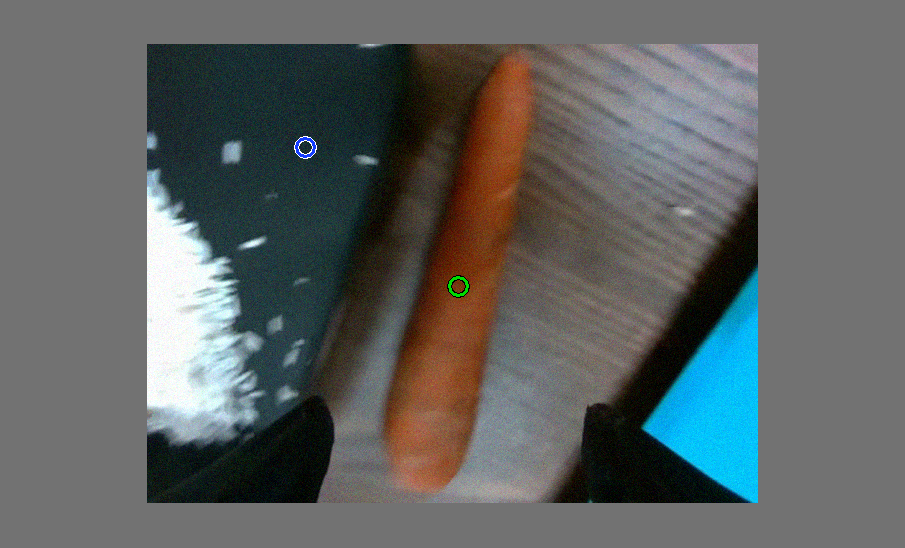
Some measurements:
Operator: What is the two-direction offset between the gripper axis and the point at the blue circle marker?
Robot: left: 4.5 cm / up: 5.2 cm
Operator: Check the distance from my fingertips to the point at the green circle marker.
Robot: ~4.0 cm
